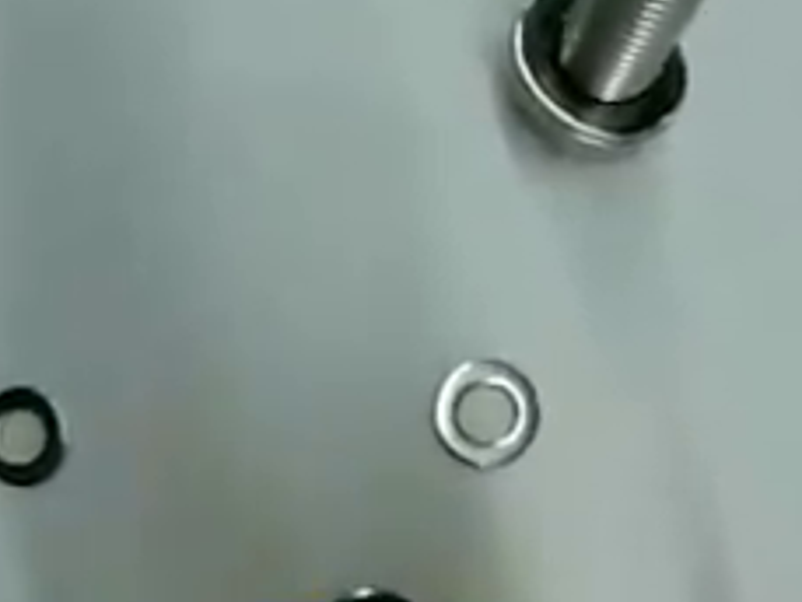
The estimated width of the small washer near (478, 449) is 1.9 centimeters.
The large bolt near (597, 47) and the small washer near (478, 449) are 7.4 centimeters apart.
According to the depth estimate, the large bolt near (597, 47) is 11.8 centimeters from the camera.
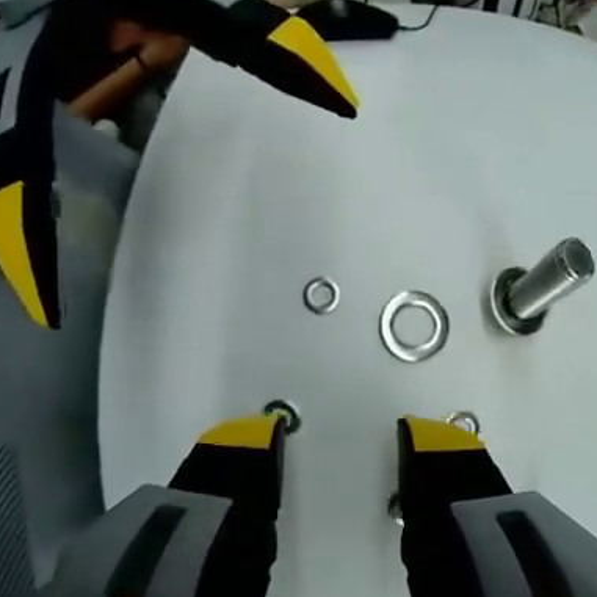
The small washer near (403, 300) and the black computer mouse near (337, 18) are 27.6 centimeters apart.
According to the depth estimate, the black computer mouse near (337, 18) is 25.1 centimeters from the camera.
